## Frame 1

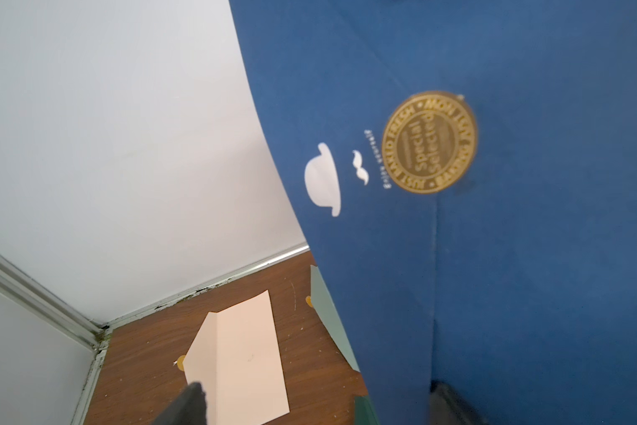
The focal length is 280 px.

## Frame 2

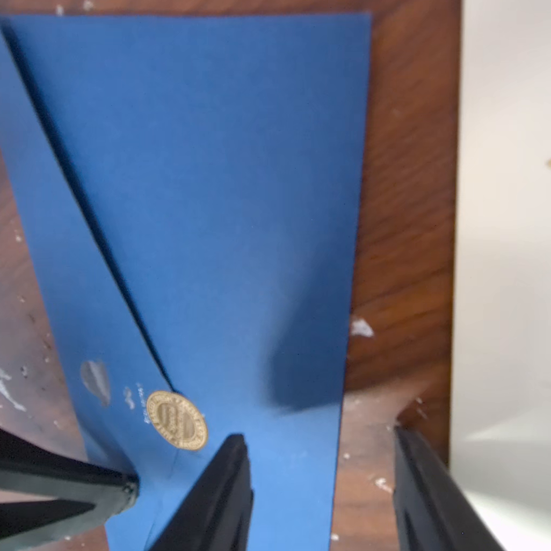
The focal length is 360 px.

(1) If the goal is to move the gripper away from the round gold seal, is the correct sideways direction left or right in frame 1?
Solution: Left.
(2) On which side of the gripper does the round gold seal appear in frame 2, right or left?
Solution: Left.
